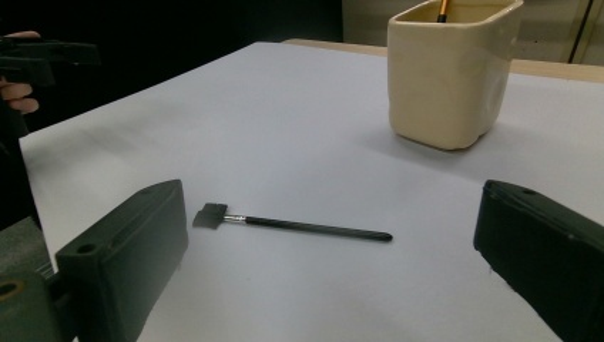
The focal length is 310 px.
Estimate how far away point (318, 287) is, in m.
0.20
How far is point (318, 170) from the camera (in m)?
0.29
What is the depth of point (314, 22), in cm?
128.7
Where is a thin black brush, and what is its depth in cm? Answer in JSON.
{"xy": [295, 225], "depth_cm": 23.7}
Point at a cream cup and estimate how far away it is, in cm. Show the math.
Position in the image: (449, 69)
Edge pixels: (388, 75), (507, 75)
Span in the image = 507 - 388 = 119 px
Real span ~ 9.6 cm
Depth = focal length * real span / span in the image = 310 * 9.6 / 119 = 25.0 cm
